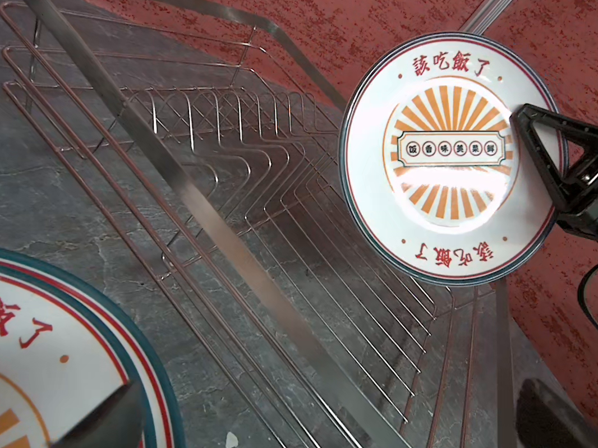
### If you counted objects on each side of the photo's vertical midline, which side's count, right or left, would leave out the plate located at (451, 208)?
left

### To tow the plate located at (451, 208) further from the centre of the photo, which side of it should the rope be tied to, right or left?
right

